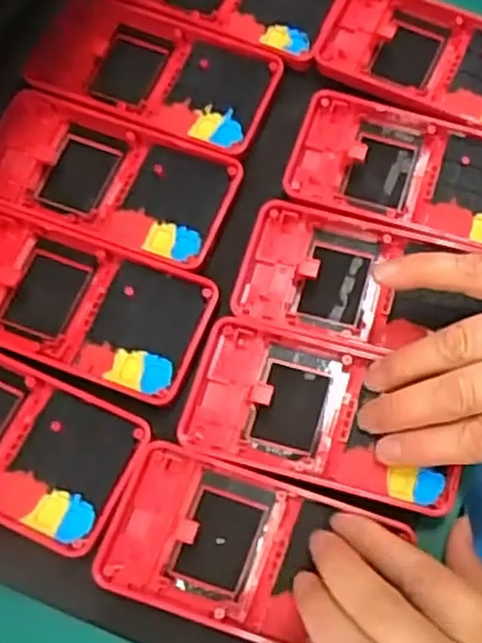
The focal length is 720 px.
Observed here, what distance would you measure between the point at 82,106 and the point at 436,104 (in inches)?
7.08

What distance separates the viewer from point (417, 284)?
0.937 feet

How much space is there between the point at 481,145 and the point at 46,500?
0.26 m

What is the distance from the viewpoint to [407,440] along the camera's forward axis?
29.2 centimetres

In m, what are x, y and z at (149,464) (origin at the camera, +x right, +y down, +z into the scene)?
(-0.037, 0.062, 0.328)

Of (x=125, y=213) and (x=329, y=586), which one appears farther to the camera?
(x=125, y=213)

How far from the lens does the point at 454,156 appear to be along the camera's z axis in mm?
346

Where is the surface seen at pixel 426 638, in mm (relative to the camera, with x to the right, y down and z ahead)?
(67, 113, 251)

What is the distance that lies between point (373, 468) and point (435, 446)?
0.04 metres

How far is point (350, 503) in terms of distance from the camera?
0.30 metres

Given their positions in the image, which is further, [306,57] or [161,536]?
[306,57]

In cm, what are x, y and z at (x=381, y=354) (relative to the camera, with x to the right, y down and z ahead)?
(6.3, 1.4, 31.5)

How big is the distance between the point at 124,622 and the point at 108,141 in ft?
0.75

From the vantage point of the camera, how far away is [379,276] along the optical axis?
0.944 feet

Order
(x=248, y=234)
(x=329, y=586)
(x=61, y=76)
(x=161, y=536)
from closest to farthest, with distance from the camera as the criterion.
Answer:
(x=329, y=586) → (x=161, y=536) → (x=248, y=234) → (x=61, y=76)

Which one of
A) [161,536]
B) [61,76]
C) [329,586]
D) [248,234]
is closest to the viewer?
[329,586]

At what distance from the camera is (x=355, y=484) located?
30.7 centimetres

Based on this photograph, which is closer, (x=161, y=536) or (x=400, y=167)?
(x=161, y=536)

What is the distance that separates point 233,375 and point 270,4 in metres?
0.20

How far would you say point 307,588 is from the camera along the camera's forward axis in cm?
28.4

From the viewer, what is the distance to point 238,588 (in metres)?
0.31

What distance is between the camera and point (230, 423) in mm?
328

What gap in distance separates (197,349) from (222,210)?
0.07m
